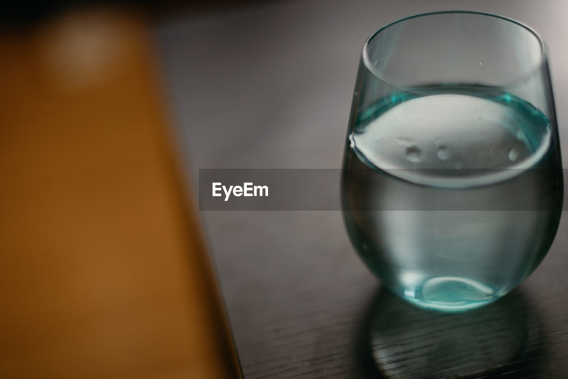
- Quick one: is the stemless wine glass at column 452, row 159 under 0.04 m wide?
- no
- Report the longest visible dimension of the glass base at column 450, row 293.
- 0.042 m
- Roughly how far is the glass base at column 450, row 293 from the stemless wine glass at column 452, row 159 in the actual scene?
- 0.056 m
